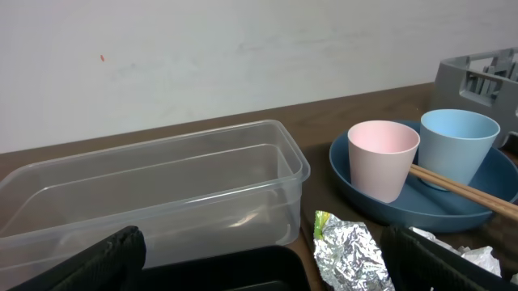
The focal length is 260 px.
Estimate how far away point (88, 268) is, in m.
0.07
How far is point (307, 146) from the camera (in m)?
0.46
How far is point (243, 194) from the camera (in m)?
0.23
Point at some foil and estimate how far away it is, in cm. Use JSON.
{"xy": [351, 255], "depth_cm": 24.0}
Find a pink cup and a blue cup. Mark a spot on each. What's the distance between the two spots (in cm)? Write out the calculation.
Pink cup: at (381, 158), depth ≈ 27.0 cm
Blue cup: at (457, 145), depth ≈ 27.9 cm
Offset across the image ≈ 8.7 cm
Depth offset = 27.9 - 27.0 = 0.9 cm
Distance = √(offset across the image² + depth offset²) = √(8.7² + 0.9²) = 8.7 cm
